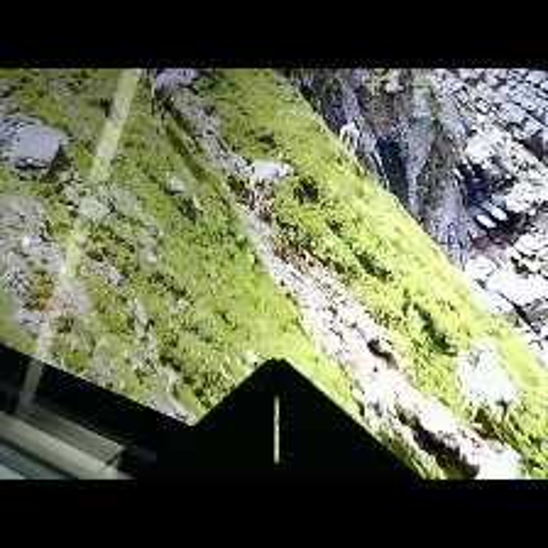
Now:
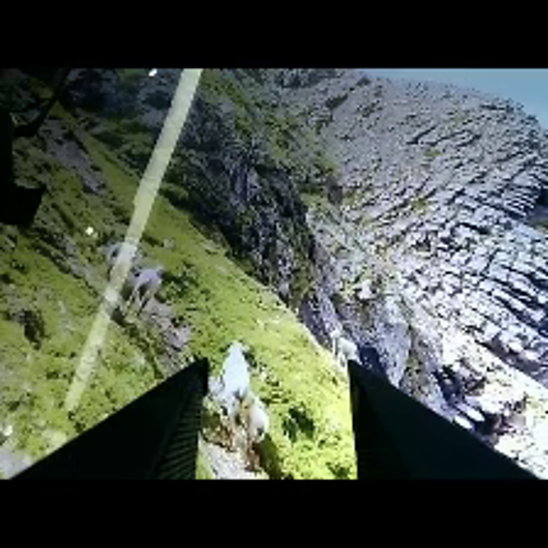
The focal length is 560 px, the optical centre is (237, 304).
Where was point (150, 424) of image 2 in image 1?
on the gripper
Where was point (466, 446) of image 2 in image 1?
on the gripper
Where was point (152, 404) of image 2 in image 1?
on the gripper
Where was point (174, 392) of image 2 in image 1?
on the gripper
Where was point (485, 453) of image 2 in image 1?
on the gripper
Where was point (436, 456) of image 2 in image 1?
on the gripper
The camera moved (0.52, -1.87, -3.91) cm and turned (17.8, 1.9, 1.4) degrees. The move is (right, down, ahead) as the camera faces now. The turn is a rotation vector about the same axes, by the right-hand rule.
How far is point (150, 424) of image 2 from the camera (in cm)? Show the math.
In image 1: it moves with the camera, so can't triangulate
Depth ≈ 12.6 cm
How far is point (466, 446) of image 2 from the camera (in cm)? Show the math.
In image 1: it moves with the camera, so can't triangulate
Depth ≈ 11.9 cm
